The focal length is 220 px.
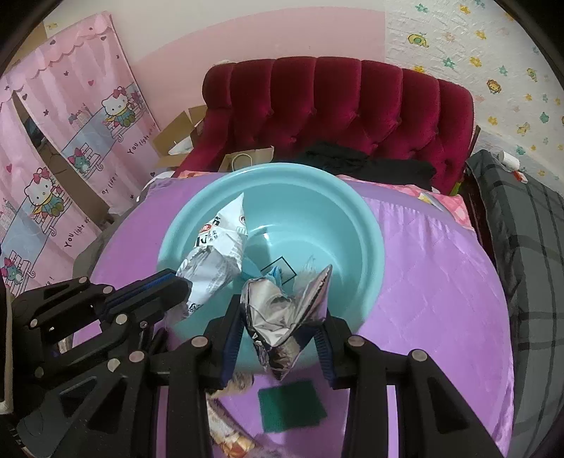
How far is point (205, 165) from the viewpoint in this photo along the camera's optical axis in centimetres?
81.6

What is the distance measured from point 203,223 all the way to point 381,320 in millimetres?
286

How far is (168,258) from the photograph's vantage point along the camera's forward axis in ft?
0.83

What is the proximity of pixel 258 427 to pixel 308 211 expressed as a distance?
0.32 meters

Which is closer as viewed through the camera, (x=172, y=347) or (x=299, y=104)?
(x=172, y=347)

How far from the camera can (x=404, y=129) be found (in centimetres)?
68.0

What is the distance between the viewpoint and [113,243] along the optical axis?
390 mm

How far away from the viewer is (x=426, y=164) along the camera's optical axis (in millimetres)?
702

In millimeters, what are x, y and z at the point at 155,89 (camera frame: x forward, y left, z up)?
(923, 757, 960)

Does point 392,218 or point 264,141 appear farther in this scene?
point 264,141

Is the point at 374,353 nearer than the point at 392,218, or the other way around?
the point at 374,353

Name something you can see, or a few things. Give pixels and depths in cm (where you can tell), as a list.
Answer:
- tufted crimson velvet headboard (338,106): 71.4 cm
- pink cartoon-cat curtain (63,141)

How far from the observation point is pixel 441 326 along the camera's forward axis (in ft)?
0.74

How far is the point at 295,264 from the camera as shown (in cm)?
31.8

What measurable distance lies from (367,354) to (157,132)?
161.4 centimetres

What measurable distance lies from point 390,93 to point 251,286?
0.91 metres

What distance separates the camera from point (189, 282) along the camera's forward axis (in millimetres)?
128

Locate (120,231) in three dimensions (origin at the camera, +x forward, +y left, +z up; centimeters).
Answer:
(40.4, 36.3, 2.9)
